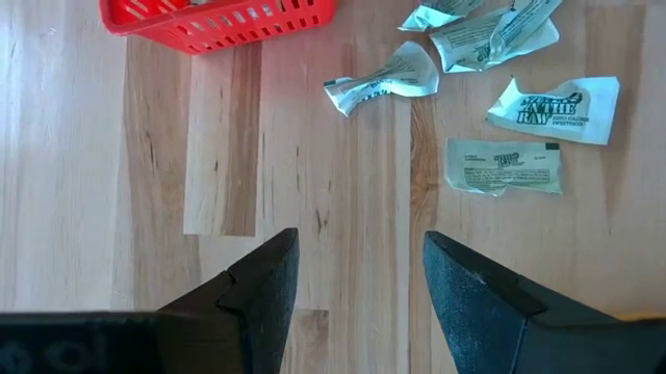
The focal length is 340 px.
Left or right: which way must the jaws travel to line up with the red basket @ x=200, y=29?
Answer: Pretty sure it's left.
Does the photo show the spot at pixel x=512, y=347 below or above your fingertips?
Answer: The spot at pixel x=512, y=347 appears below the fingertips in the photo.
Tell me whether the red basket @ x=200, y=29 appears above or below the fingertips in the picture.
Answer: In the picture, the red basket @ x=200, y=29 is above the fingertips.
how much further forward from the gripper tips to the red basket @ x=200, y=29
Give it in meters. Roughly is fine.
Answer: It's 0.09m.
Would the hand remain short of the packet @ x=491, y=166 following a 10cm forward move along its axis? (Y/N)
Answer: N
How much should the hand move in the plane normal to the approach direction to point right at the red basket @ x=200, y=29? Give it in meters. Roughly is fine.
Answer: Move 0.08m to the left and 0.07m up.
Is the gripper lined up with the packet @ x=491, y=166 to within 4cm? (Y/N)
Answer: N
